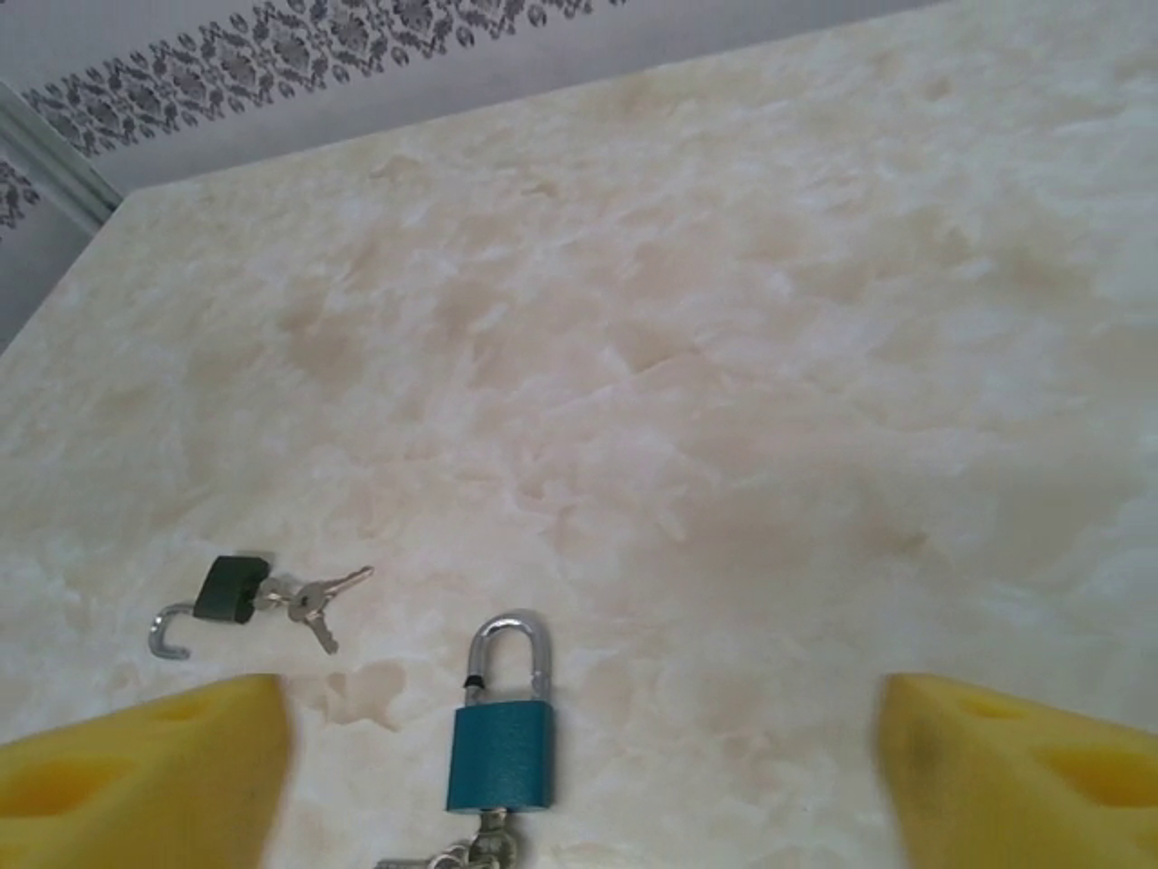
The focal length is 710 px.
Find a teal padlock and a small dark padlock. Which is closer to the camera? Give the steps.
Teal padlock: at (503, 741), depth ~ 24.6 cm
Small dark padlock: at (227, 596), depth ~ 33.5 cm
Compare the depths: 24.6 < 33.5
Closer: teal padlock
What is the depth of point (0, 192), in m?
0.685
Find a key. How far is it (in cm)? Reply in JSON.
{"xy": [308, 607], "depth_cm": 32.7}
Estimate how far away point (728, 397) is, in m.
0.310
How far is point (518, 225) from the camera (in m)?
0.437
